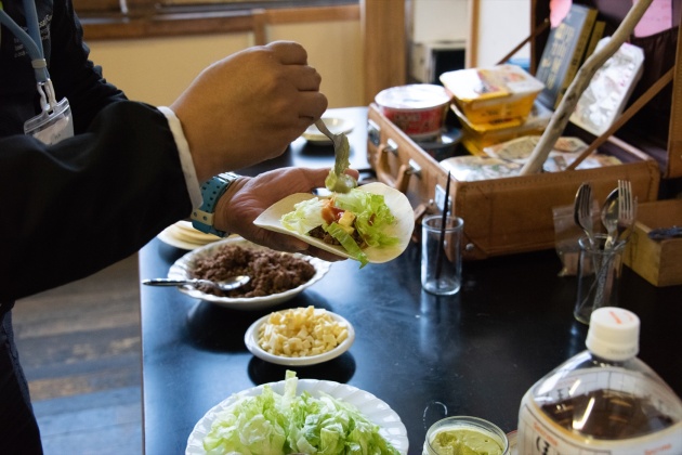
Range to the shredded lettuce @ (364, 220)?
Approximately 123 centimetres.
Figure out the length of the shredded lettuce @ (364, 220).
Approximately 12 centimetres.
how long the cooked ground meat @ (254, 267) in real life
Approximately 15 centimetres.
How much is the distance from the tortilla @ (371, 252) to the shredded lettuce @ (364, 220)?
Approximately 4 centimetres.
